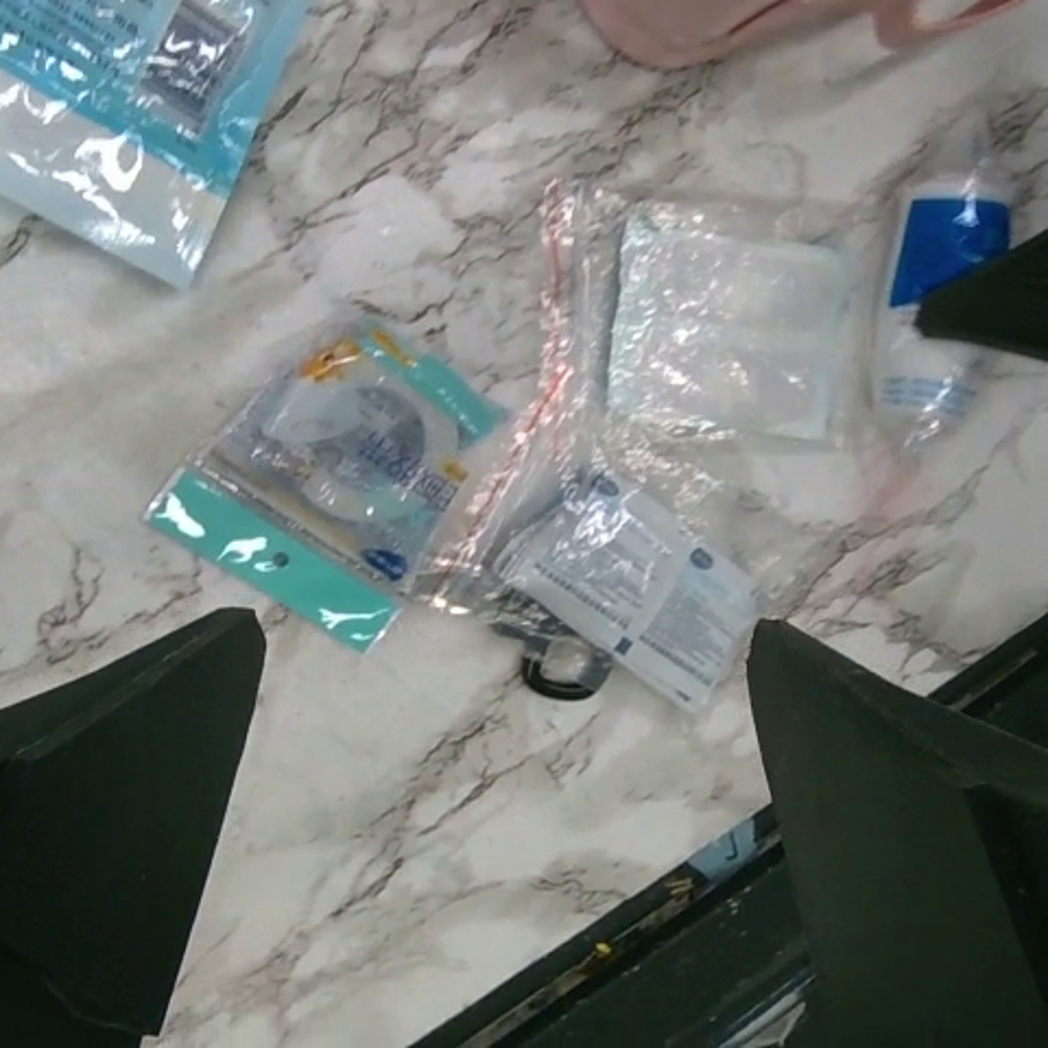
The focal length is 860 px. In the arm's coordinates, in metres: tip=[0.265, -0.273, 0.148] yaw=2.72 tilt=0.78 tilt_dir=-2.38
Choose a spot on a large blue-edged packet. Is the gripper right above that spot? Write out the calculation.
Large blue-edged packet: pixel (68, 88)
Where the gripper would land: (373, 535)
Gap right in the picture ≈ -0.072 m
Gap up in the picture ≈ 0.117 m
Picture right, in the arm's axes = (cos(yaw), sin(yaw)) = (cos(2.72), sin(2.72)) = (-0.912, 0.409)
Picture up, in the arm's axes = (-sin(yaw), cos(yaw)) = (-0.409, -0.912)
Move = gap right * picture right + gap up * picture up = -0.072 * (-0.912, 0.409) + 0.117 * (-0.409, -0.912) = (0.018, -0.136) m
Goal = tip + move = (0.265, -0.273) + (0.018, -0.136) = (0.283, -0.409) m
Distance to move = sqrt(0.018^2 + (-0.136)^2) = 0.137 m
Lined up (within 0.02 m)? 0.137 >= 0.02, so no
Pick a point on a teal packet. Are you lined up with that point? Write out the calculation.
Teal packet: pixel (341, 470)
Where the gripper would land: (373, 535)
Gap right in the picture ≈ -0.009 m
Gap up in the picture ≈ 0.020 m
Picture right, in the arm's axes = (cos(yaw), sin(yaw)) = (cos(2.72), sin(2.72)) = (-0.912, 0.409)
Picture up, in the arm's axes = (-sin(yaw), cos(yaw)) = (-0.409, -0.912)
Move = gap right * picture right + gap up * picture up = -0.009 * (-0.912, 0.409) + 0.020 * (-0.409, -0.912) = (0.000, -0.022) m
Goal = tip + move = (0.265, -0.273) + (0.000, -0.022) = (0.265, -0.295) m
Distance to move = sqrt(0.000^2 + (-0.022)^2) = 0.022 m
Lined up (within 0.02 m)? 0.022 >= 0.02, so no
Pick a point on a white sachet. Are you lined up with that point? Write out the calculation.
White sachet: pixel (636, 590)
Where the gripper would land: (373, 535)
Gap right in the picture ≈ 0.089 m
Gap up in the picture ≈ -0.025 m
Picture right, in the arm's axes = (cos(yaw), sin(yaw)) = (cos(2.72), sin(2.72)) = (-0.912, 0.409)
Picture up, in the arm's axes = (-sin(yaw), cos(yaw)) = (-0.409, -0.912)
Move = gap right * picture right + gap up * picture up = 0.089 * (-0.912, 0.409) + (-0.025) * (-0.409, -0.912) = (-0.071, 0.059) m
Goal = tip + move = (0.265, -0.273) + (-0.071, 0.059) = (0.194, -0.214) m
Distance to move = sqrt((-0.071)^2 + 0.059^2) = 0.092 m
Lined up (within 0.02 m)? 0.092 >= 0.02, so no
